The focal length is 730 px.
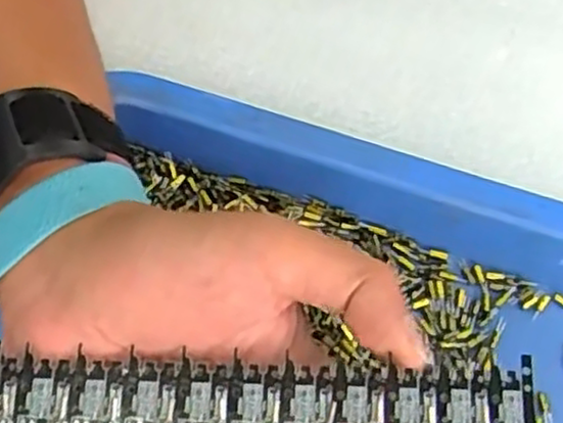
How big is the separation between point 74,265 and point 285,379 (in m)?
0.074

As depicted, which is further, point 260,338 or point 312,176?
point 312,176

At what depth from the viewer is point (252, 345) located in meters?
0.237

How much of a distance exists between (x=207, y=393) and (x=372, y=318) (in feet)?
0.182

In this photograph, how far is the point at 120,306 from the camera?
0.736 ft

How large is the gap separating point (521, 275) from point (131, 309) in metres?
0.185

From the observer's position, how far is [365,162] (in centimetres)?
31.4

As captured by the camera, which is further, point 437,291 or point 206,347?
point 437,291

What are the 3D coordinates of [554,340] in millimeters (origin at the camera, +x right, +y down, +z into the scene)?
(118, 55, 326)

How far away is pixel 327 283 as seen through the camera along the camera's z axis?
0.757 ft

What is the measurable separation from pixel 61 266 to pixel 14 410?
0.044 metres

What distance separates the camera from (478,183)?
311mm

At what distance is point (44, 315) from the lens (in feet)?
0.757

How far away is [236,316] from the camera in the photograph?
0.225m

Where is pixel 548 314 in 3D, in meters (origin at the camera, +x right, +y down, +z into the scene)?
(0.117, 0.044, 0.330)

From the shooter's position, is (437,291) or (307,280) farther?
(437,291)

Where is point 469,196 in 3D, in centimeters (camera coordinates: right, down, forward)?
(7.9, -0.7, 30.8)

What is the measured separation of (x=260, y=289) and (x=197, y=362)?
3.1cm

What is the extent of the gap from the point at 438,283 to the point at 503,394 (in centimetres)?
10.3

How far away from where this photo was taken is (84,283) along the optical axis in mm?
227

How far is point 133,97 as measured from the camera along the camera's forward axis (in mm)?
319
